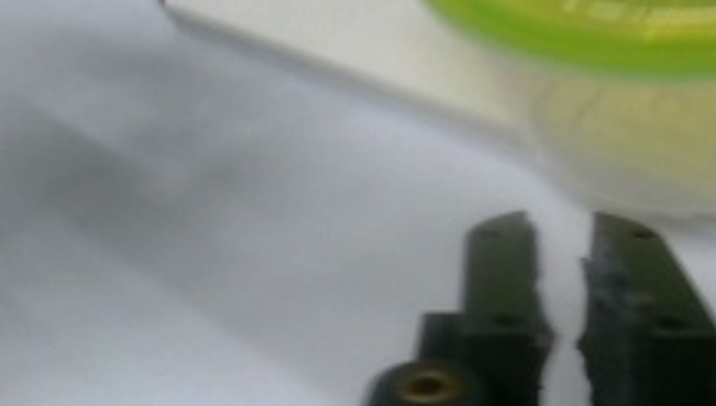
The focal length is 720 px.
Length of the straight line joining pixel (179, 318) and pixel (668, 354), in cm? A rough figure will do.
about 16cm

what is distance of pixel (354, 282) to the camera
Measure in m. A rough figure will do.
about 0.20m

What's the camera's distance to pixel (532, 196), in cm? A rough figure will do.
about 19cm

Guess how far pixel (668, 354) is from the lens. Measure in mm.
about 70mm

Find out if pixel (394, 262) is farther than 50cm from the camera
nope

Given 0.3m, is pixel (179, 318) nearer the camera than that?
yep

